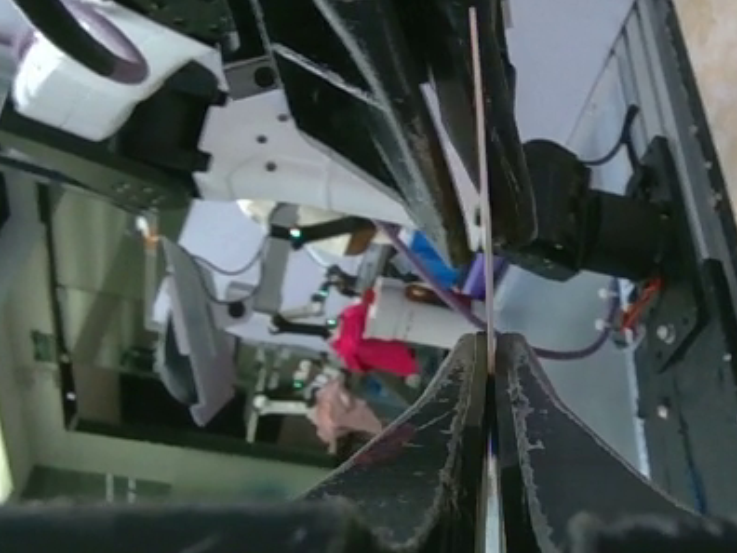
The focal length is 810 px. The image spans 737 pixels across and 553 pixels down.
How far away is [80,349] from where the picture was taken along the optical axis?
182.30 inches

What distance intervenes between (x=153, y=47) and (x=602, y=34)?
0.57m

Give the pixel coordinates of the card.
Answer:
[486, 246]

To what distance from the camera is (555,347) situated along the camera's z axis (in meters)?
0.83

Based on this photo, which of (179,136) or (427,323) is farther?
(427,323)

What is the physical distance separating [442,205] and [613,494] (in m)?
0.09

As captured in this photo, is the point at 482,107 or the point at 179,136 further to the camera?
the point at 179,136

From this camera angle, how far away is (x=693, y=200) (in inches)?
21.79

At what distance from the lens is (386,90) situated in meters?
0.16

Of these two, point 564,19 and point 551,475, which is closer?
point 551,475

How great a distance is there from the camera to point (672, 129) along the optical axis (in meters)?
0.62

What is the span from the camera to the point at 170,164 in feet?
1.75

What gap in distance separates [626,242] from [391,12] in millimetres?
454

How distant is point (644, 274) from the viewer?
22.91 inches

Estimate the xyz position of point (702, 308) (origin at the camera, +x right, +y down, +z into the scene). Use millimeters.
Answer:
(221, 22, 508)

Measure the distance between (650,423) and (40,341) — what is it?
4435mm

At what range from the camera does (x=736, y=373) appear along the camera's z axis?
0.46 metres

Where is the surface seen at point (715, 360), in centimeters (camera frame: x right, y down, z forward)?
(22.1, 5.4, 48.7)
